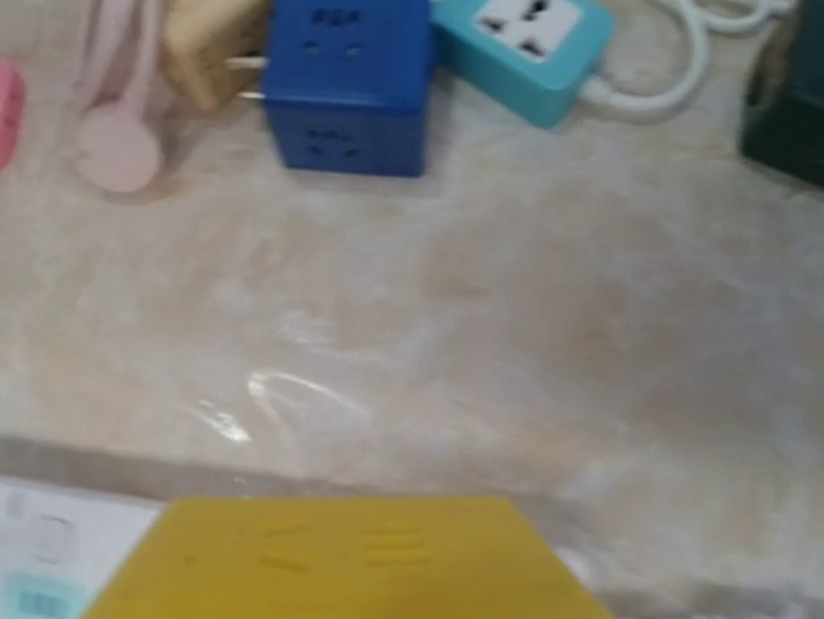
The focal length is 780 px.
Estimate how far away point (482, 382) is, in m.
0.291
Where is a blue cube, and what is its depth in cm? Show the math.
Pixel: (350, 75)
Opposite edges: (263, 64), (431, 81)
Apparent size = √((431 - 263)² + (81 - 64)²) = 169 px
Actual size ≈ 6.0 cm
Distance from the camera = focal length · actual size / apparent size = 780 · 6.0 / 169 = 27.7 cm
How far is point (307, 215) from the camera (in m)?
0.315
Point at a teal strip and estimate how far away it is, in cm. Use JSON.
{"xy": [490, 14], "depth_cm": 29.9}
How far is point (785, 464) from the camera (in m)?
0.271
